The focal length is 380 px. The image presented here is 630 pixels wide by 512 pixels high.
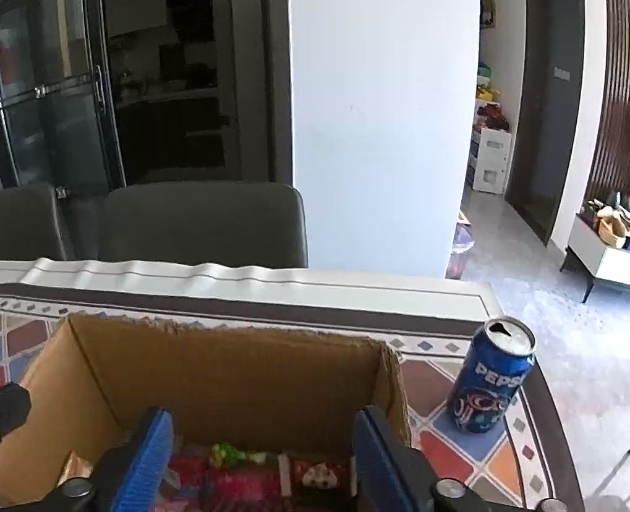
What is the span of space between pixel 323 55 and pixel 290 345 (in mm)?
1091

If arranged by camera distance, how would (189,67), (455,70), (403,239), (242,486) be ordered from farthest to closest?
(189,67), (403,239), (455,70), (242,486)

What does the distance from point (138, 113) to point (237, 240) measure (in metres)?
3.078

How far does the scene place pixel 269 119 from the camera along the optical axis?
1247 mm

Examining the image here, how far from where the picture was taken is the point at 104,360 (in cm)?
25.0

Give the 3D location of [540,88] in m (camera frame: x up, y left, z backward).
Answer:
(1.453, -1.907, -2.568)

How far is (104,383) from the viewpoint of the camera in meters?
0.264

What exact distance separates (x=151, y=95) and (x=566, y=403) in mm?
3609

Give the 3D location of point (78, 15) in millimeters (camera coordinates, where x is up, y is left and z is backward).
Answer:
(1019, 877, -1084)

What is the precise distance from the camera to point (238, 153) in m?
1.511

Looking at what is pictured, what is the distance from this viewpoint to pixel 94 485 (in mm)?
59

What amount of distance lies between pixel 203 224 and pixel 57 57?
1312 mm

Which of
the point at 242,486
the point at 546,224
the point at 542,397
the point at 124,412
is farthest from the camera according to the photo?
the point at 546,224

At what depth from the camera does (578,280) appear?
203.7 cm

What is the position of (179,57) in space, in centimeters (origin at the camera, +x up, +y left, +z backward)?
(182.0, 112.5, -293.5)

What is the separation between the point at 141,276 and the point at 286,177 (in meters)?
0.814

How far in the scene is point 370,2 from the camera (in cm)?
98.2

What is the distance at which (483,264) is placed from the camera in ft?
6.907

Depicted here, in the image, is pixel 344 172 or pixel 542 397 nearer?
pixel 542 397

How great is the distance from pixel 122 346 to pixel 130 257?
0.414 m

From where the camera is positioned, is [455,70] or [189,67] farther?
[189,67]

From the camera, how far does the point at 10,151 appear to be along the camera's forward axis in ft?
4.468

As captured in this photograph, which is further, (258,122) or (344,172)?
(258,122)
